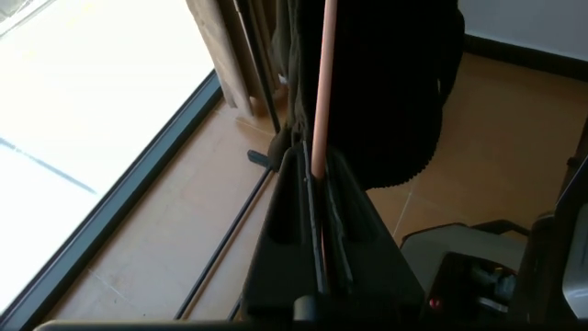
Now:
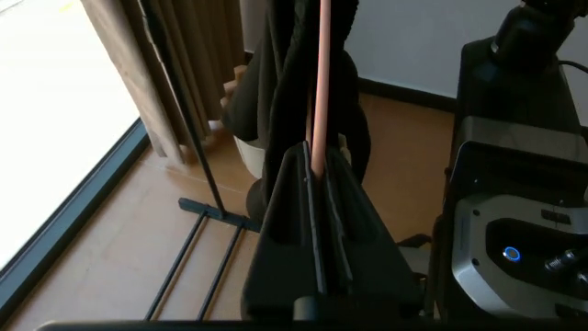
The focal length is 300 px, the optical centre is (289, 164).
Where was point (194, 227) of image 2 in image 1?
[260, 179]
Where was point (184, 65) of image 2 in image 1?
[259, 13]
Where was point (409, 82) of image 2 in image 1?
[518, 35]
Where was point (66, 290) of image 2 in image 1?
[150, 220]
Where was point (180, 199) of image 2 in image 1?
[249, 151]
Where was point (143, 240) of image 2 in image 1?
[214, 186]
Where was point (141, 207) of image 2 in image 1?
[213, 155]
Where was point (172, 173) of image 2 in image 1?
[241, 124]
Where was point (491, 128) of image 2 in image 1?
out of view
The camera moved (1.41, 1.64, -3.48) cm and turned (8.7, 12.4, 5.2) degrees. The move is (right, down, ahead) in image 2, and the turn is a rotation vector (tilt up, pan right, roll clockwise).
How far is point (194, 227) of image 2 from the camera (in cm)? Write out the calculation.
Match in image 1: (260, 179)
Lens distortion: small
Corrected for the turn = (260, 179) rotated by (-8.7, -12.4, -5.2) degrees = (194, 233)
Parallax in y = 233 - 227 = 6 px, too small to triangulate
Estimated depth: about 116.9 cm
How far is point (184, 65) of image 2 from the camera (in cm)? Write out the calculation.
Match in image 1: (259, 13)
Lens distortion: small
Corrected for the turn = (259, 13) rotated by (-8.7, -12.4, -5.2) degrees = (183, 67)
Parallax in y = 67 - 65 = 2 px, too small to triangulate
Estimated depth: about 113.9 cm
